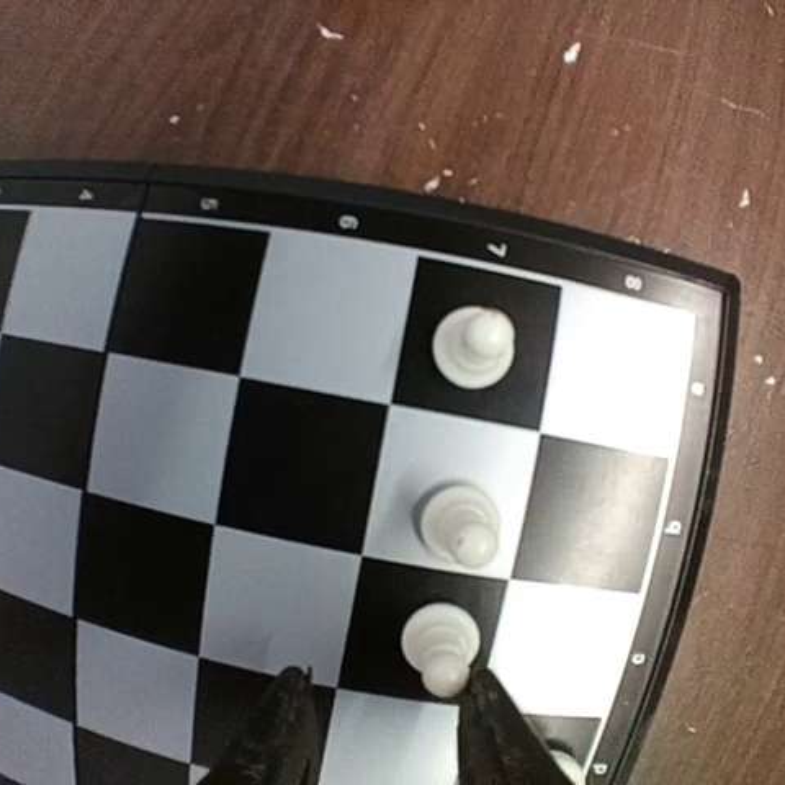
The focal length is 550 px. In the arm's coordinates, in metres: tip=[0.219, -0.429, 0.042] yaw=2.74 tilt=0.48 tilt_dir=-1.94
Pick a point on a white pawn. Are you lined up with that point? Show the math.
White pawn: at (444, 643)
Where the gripper would land: (388, 660)
Error right in the image: about 0.012 m
Error up in the image: about 0.005 m
Image right, in the arm's axes = (cos(yaw), sin(yaw)) = (cos(2.74), sin(2.74)) = (-0.920, 0.391)
Image up, in the arm's axes = (-sin(yaw), cos(yaw)) = (-0.391, -0.920)
Move = error right * image right + error up * image up = 0.012 * (-0.920, 0.391) + 0.005 * (-0.391, -0.920) = (-0.013, 0.000) m
New position = tip + move = (0.219, -0.429) + (-0.013, 0.000) = (0.206, -0.429) m
Length of the move = sqrt((-0.013)^2 + 0.000^2) = 0.013 m
Lined up (within 0.02 m)? 0.013 < 0.02, so yes
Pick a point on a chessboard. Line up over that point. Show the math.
Chessboard: at (336, 192)
Where the gripper would land: (388, 660)
Error right in the image: about -0.012 m
Error up in the image: about 0.099 m
Image right, in the arm's axes = (cos(yaw), sin(yaw)) = (cos(2.74), sin(2.74)) = (-0.920, 0.391)
Image up, in the arm's axes = (-sin(yaw), cos(yaw)) = (-0.391, -0.920)
Move = error right * image right + error up * image up = -0.012 * (-0.920, 0.391) + 0.099 * (-0.391, -0.920) = (-0.028, -0.096) m
New position = tip + move = (0.219, -0.429) + (-0.028, -0.096) = (0.191, -0.525) m
Length of the move = sqrt((-0.028)^2 + (-0.096)^2) = 0.100 m
Already lined up (within 0.02 m)? 0.100 >= 0.02, so no
